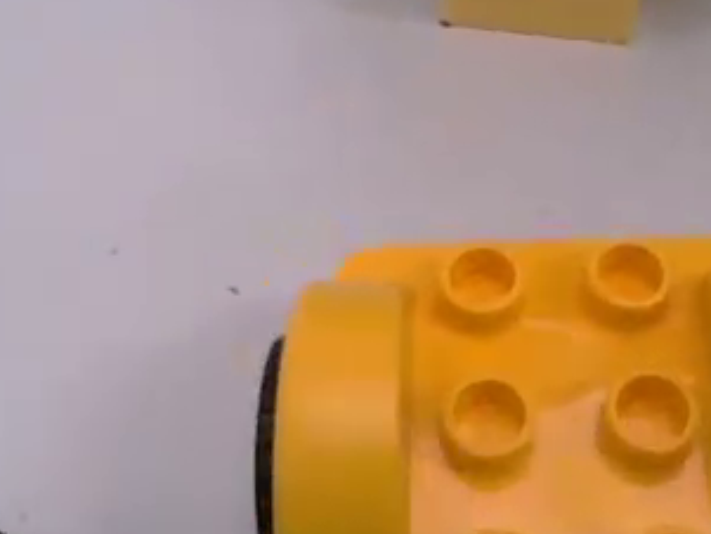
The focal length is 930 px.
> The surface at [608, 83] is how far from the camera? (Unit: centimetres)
14.7 cm
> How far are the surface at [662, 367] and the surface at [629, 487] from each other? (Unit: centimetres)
1.4 cm
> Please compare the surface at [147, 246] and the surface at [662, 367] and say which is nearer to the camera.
the surface at [662, 367]
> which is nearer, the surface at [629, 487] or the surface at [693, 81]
the surface at [629, 487]
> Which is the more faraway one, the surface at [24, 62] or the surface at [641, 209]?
the surface at [24, 62]
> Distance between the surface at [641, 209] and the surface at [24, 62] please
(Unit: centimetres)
10.6 cm
